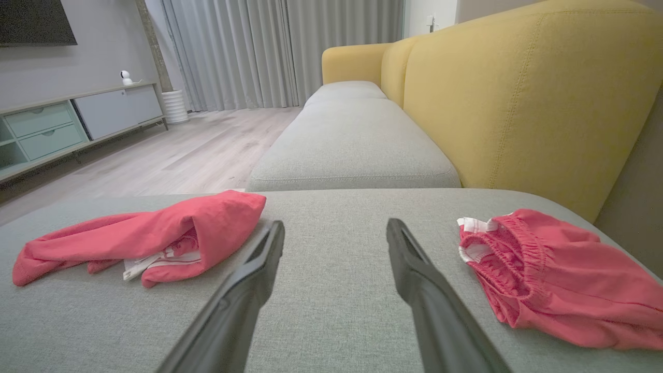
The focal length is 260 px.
At which pixel can you see the white ribbed cylinder, and how far away, in cm? -> (176, 106), 301.0 centimetres
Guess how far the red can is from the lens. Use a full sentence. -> I don't see any red can in this image.
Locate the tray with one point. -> I can't spot any tray.
